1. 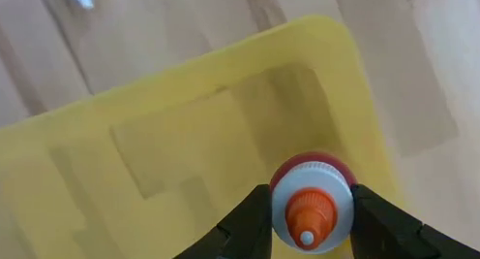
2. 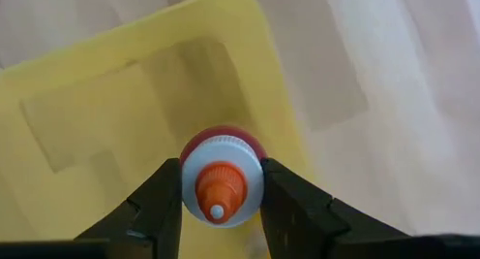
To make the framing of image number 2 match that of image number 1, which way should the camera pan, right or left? left
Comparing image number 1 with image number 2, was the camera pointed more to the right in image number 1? no
